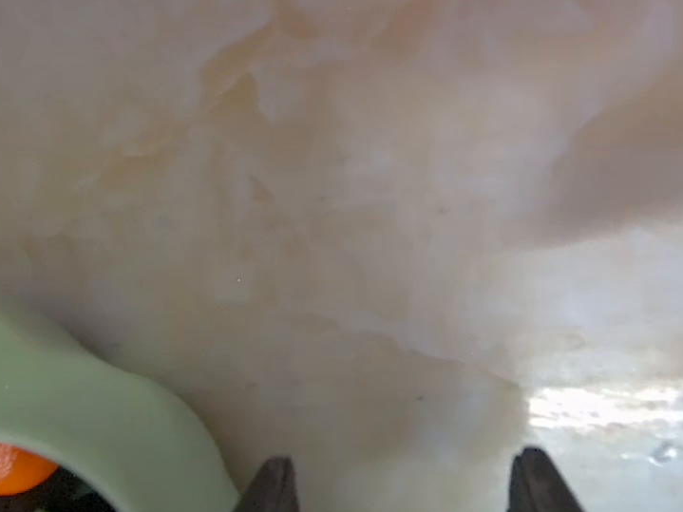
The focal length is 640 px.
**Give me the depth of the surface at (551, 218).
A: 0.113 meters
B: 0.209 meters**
A

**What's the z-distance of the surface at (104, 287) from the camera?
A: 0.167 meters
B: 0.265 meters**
A

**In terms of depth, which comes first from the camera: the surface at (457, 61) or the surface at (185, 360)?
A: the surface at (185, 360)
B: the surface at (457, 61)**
B

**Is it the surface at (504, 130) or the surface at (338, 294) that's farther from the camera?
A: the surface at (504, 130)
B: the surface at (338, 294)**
B

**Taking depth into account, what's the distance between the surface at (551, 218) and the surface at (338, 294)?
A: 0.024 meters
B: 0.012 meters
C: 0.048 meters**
C

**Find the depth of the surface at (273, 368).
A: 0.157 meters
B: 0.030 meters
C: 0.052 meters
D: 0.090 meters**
A

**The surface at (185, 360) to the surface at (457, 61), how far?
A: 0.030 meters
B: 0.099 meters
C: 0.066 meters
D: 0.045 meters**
B

